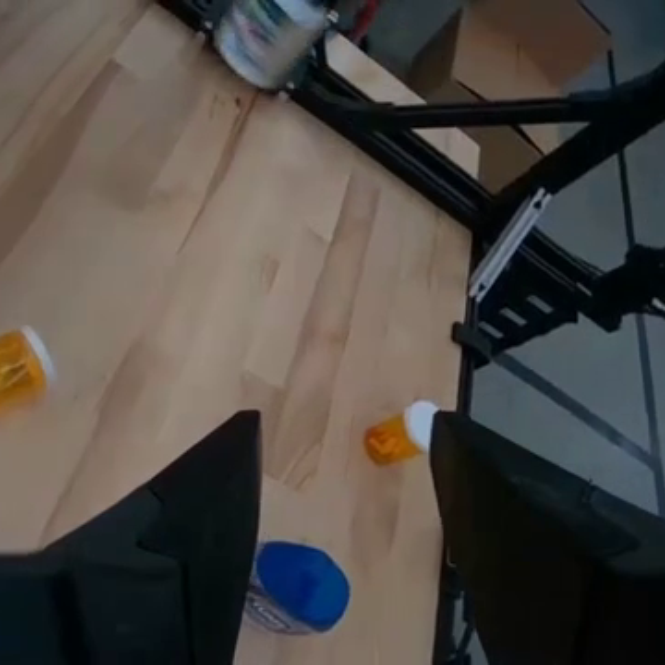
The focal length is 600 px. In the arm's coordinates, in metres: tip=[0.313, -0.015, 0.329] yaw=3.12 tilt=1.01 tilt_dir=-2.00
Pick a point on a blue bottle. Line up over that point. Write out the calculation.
Blue bottle: pixel (300, 590)
Spot straight below the gripper: (16, 618)
Error right in the picture ≈ 0.149 m
Error up in the picture ≈ 0.018 m
Picture right, in the arm's axes = (cos(yaw), sin(yaw)) = (cos(3.12), sin(3.12)) = (-1.000, 0.022)
Picture up, in the arm's axes = (-sin(yaw), cos(yaw)) = (-0.022, -1.000)
Move = error right × picture right + error up × picture up = 0.149 × (-1.000, 0.022) + 0.018 × (-0.022, -1.000) = (-0.149, -0.015) m
Target = tip + move = (0.313, -0.015) + (-0.149, -0.015) = (0.164, -0.030) m
Distance to move = √((-0.149)² + (-0.015)²) = 0.150 m
Lined up already (within 0.02 m)? 0.150 ≥ 0.02, so no
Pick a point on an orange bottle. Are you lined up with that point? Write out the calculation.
Orange bottle: pixel (0, 375)
Spot straight below the gripper: (16, 618)
Error right in the picture ≈ -0.047 m
Error up in the picture ≈ 0.135 m
Picture right, in the arm's axes = (cos(yaw), sin(yaw)) = (cos(3.12), sin(3.12)) = (-1.000, 0.022)
Picture up, in the arm's axes = (-sin(yaw), cos(yaw)) = (-0.022, -1.000)
Move = error right × picture right + error up × picture up = -0.047 × (-1.000, 0.022) + 0.135 × (-0.022, -1.000) = (0.044, -0.136) m
Target = tip + move = (0.313, -0.015) + (0.044, -0.136) = (0.357, -0.151) m
Distance to move = √(0.044² + (-0.136)²) = 0.143 m
Lined up (within 0.02 m)? 0.143 ≥ 0.02, so no
